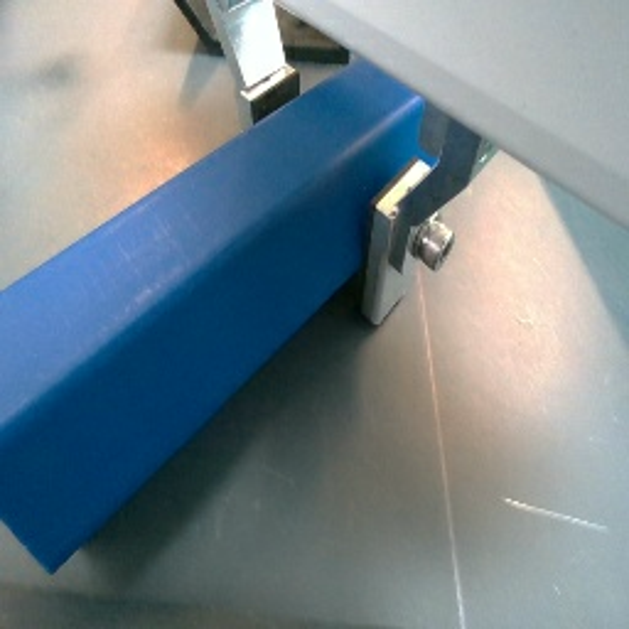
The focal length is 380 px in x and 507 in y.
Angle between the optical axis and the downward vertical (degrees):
36 deg
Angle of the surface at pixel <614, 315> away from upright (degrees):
90 deg
